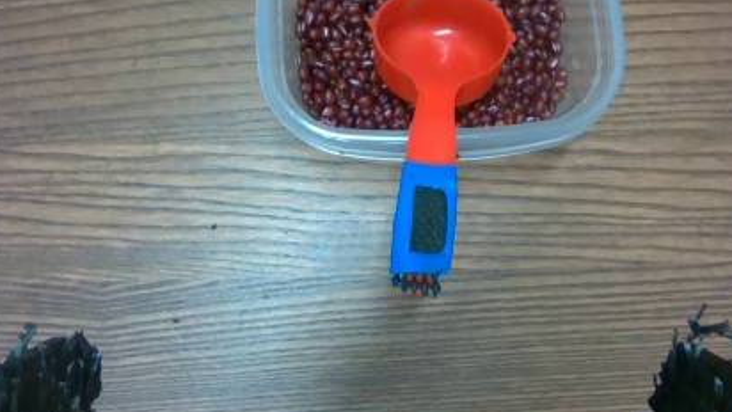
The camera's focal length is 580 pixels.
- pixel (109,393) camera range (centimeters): 30
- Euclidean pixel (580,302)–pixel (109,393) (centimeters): 25
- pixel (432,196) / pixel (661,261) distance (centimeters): 16
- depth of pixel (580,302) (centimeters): 30
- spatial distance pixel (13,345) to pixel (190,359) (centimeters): 9
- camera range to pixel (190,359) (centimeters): 30
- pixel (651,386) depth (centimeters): 30
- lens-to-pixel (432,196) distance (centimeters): 22
